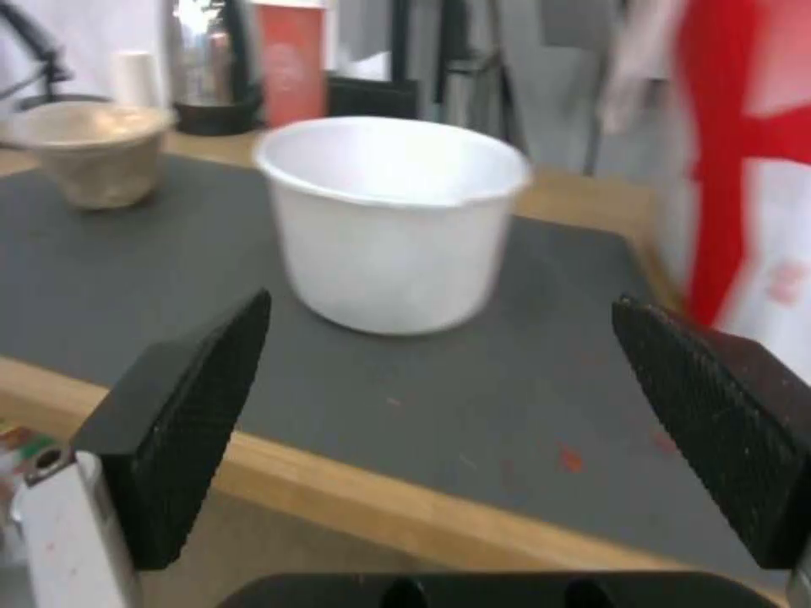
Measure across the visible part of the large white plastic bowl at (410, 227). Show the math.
Physical size ≈ 18.2 cm
Endpoints: (275, 215), (505, 237)
Apparent size = √((505 - 275)² + (237 - 215)²) = 231 px
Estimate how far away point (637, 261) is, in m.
0.472
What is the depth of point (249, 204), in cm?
51.3
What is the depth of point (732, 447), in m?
0.078
